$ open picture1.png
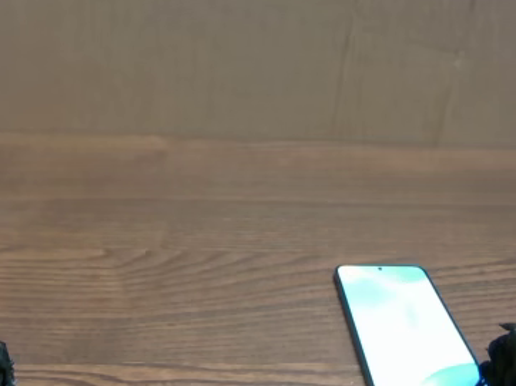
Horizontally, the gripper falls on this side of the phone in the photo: left
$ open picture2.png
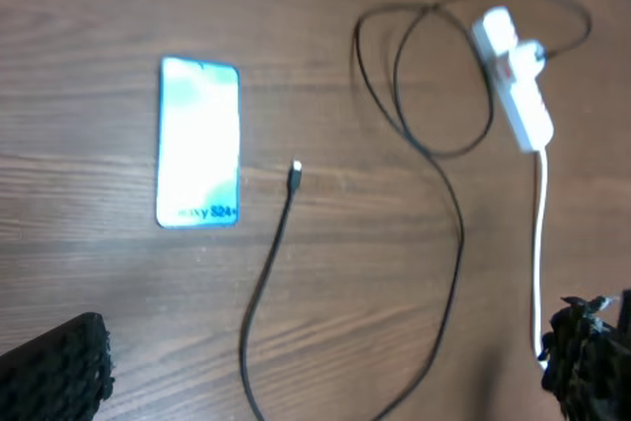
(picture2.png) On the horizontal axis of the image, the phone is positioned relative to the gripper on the left.
